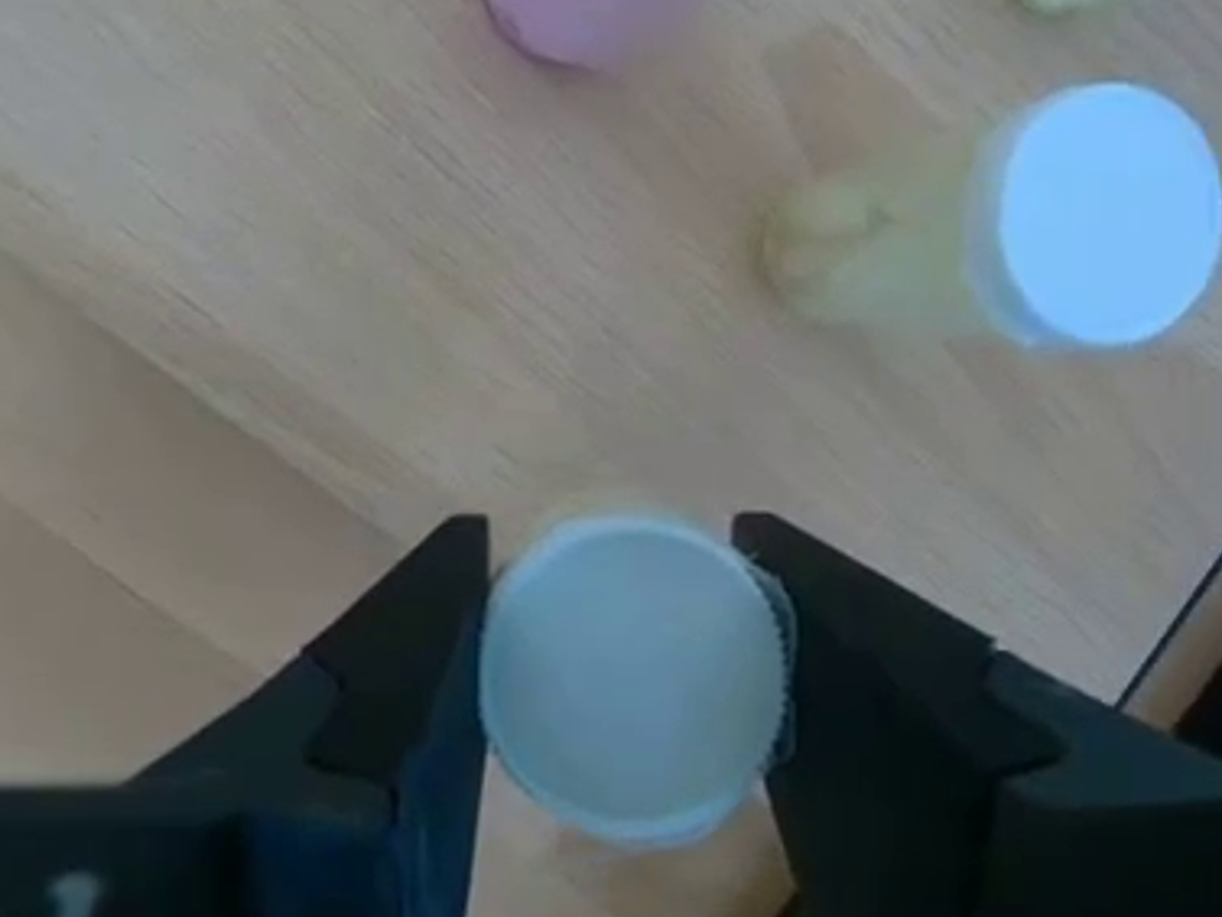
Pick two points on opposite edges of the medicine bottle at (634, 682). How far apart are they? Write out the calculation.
True size ≈ 2.8 cm
Opposite edges: (621, 842), (648, 515)
Size in pixels = √((648 - 621)² + (842 - 515)²) = 328 px
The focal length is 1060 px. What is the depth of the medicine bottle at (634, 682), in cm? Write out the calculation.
Depth = focal length × true size / size in pixels = 1060 × 2.8 / 328 = 9.0 cm
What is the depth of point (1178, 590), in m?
0.184
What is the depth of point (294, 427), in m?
0.154
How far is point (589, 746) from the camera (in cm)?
8.9
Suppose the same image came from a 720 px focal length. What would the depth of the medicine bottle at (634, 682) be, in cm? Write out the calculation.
Depth = focal length × true size / size in pixels = 720 × 2.8 / 328 = 6.1 cm
